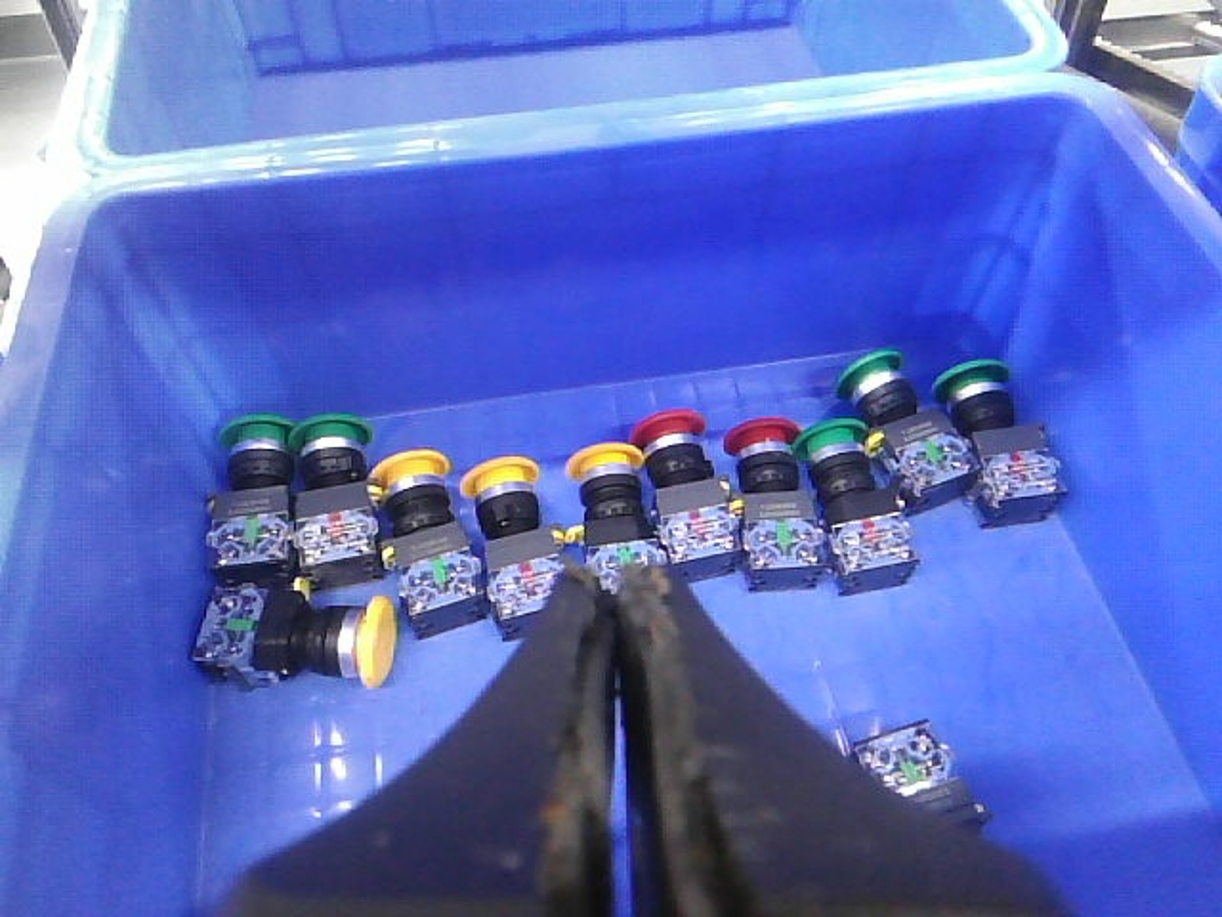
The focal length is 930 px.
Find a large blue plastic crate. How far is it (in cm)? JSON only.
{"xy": [193, 81], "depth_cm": 51.9}
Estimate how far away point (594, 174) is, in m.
0.384
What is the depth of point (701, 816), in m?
0.066
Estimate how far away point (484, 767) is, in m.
0.071
